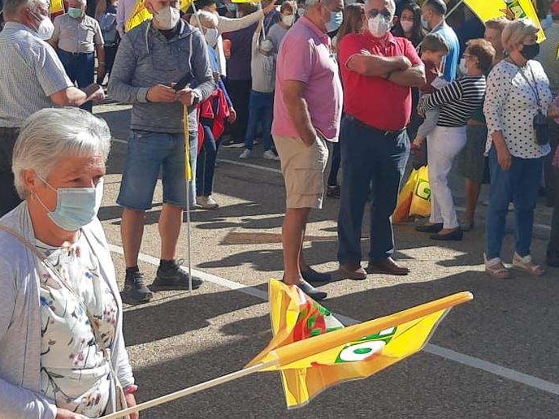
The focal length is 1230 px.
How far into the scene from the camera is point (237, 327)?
7.12 metres

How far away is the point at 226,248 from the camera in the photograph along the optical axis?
9113 mm

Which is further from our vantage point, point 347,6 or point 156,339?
point 347,6

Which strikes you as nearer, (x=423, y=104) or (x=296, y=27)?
(x=296, y=27)

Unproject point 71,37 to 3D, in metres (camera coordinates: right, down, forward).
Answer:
(-2.35, -1.95, 13.95)

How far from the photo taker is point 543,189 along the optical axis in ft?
37.0

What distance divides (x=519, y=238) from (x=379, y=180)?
121 centimetres

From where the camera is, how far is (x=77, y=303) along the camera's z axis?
10.6 ft

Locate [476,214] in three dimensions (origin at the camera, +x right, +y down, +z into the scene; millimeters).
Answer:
(1764, 47, 10896)

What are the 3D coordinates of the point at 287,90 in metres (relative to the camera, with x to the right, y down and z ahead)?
(0.05, -0.73, 7.48)

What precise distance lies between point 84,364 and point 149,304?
430 cm

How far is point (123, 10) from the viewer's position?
15.2 metres

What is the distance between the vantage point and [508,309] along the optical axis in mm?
7687

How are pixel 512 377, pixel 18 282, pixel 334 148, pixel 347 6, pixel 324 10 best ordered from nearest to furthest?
pixel 18 282
pixel 512 377
pixel 324 10
pixel 347 6
pixel 334 148

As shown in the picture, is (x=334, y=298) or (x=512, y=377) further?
(x=334, y=298)

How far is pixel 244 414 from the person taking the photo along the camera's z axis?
5773 millimetres

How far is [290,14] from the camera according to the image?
12.6 meters

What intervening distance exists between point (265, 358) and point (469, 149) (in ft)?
22.3

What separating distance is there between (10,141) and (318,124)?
1946mm

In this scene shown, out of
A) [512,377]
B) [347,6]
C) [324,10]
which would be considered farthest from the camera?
[347,6]

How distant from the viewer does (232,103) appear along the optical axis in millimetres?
14141

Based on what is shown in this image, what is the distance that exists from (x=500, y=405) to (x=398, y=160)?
2634 millimetres

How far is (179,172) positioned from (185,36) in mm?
857
